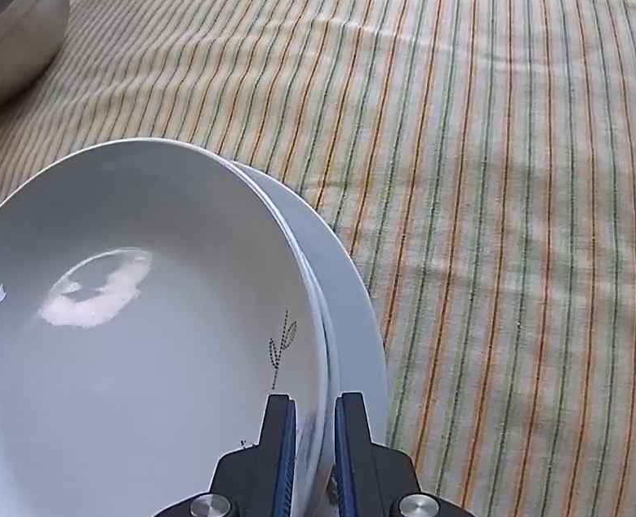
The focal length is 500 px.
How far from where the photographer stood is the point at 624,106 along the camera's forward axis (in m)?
0.192

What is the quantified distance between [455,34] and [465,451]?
0.631 ft

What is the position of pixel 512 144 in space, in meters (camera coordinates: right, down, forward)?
(0.081, -0.048, 0.195)

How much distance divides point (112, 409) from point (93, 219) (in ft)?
0.243

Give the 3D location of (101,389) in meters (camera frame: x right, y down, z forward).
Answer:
(-0.080, 0.048, 0.170)

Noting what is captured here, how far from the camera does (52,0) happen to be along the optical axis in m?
0.270

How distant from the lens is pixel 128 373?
0.555ft

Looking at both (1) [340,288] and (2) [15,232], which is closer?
(1) [340,288]

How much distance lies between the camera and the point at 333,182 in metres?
0.209

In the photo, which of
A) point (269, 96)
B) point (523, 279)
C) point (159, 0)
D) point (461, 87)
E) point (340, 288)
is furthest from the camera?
point (159, 0)

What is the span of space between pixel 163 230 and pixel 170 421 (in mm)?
68

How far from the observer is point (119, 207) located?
182mm

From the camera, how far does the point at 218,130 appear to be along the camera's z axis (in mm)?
237

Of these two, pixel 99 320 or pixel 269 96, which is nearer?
pixel 99 320

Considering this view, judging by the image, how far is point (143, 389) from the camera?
0.541ft

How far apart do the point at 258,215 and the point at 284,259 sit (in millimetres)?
17

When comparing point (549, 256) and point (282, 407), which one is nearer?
point (282, 407)

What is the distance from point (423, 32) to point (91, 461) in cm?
24.2

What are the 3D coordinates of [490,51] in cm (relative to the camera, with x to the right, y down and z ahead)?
(8.3, -10.0, 21.9)

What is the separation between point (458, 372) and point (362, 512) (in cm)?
9.8

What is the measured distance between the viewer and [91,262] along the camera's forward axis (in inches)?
7.41

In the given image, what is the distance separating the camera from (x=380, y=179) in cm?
20.2

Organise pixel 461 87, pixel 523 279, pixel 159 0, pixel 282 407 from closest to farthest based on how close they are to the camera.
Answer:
pixel 282 407
pixel 523 279
pixel 461 87
pixel 159 0
